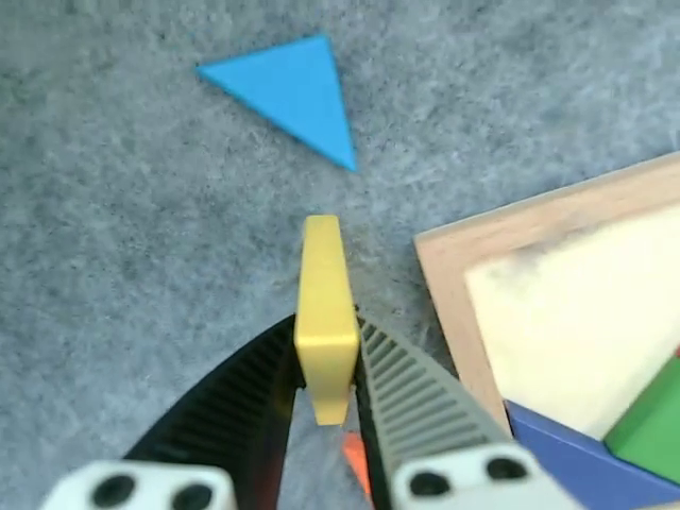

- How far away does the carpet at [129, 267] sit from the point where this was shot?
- About 15 cm.
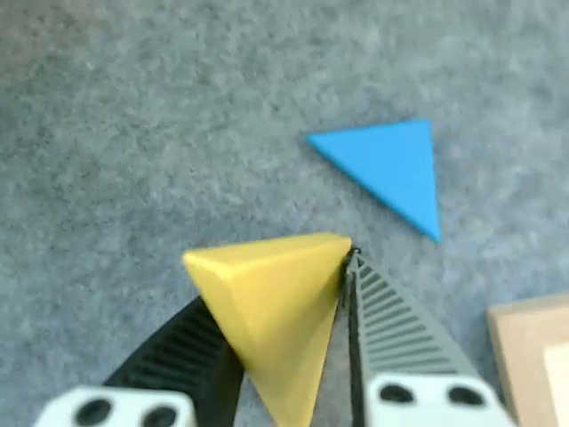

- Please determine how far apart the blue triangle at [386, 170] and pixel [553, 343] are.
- About 6 cm.
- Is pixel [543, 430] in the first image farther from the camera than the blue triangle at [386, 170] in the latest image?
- Yes.
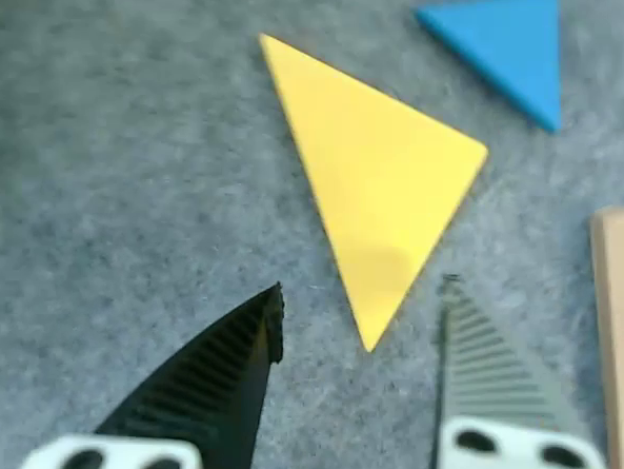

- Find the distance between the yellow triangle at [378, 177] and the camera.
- About 14 cm.
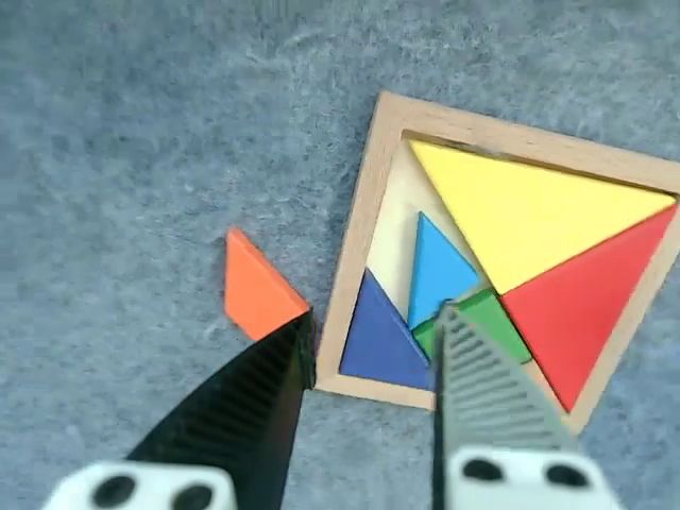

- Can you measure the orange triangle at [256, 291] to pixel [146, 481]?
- About 12 cm.
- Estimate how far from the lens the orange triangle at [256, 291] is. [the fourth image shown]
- About 19 cm.
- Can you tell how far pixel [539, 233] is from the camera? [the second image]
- About 10 cm.
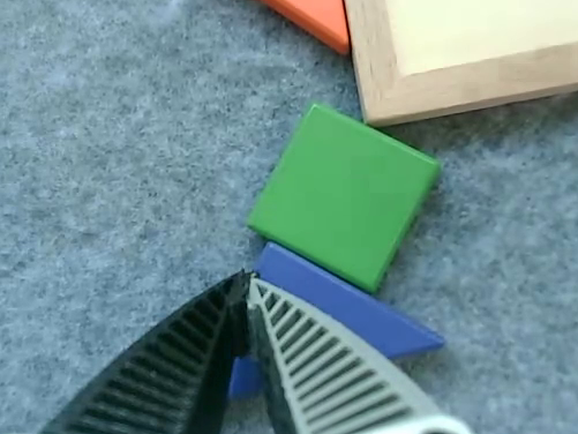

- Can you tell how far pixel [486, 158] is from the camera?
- About 13 cm.
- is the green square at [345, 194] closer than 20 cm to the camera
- Yes.
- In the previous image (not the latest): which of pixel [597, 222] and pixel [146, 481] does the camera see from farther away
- Pixel [597, 222].
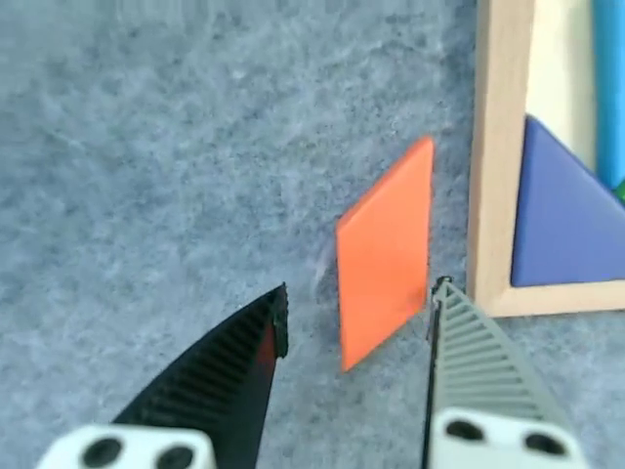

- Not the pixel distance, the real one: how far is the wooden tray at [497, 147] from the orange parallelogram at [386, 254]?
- About 4 cm.
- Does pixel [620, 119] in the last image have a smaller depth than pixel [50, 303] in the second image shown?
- Yes.
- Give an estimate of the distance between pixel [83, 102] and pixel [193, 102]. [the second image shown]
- About 3 cm.
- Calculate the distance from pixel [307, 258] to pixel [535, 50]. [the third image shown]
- About 8 cm.
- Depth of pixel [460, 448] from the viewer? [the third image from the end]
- About 8 cm.
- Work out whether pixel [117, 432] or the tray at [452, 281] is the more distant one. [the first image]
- Pixel [117, 432].
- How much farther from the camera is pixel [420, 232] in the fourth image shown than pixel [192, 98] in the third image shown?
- 3 cm.
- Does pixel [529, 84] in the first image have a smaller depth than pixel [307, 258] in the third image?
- Yes.
